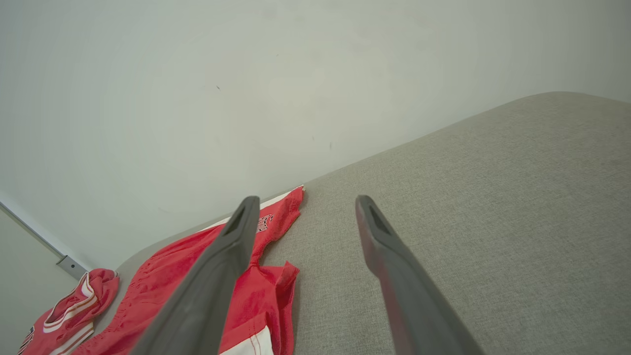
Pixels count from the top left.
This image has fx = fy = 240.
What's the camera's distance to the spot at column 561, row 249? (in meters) 0.181 m
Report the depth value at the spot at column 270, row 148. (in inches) 24.6 in
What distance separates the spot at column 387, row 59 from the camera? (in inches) 20.1 in
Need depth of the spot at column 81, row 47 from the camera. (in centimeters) 53.6 cm
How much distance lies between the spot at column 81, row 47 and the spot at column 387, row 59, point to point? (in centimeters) 70.3 cm
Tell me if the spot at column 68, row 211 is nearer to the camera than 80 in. yes
